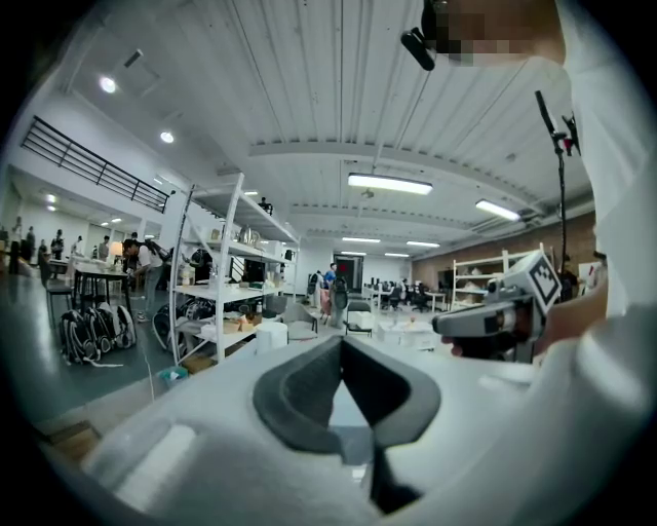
camera-nearest of pixel (401,133) and pixel (349,257): pixel (401,133)
pixel (410,195) depth value (meters): 2.7
depth at pixel (213,282) (meters): 1.1
larger camera distance pixel (333,146) or pixel (447,181): pixel (447,181)
camera range to pixel (314,214) (meters): 3.5
pixel (213,282)–pixel (349,257) distance (meters): 4.7
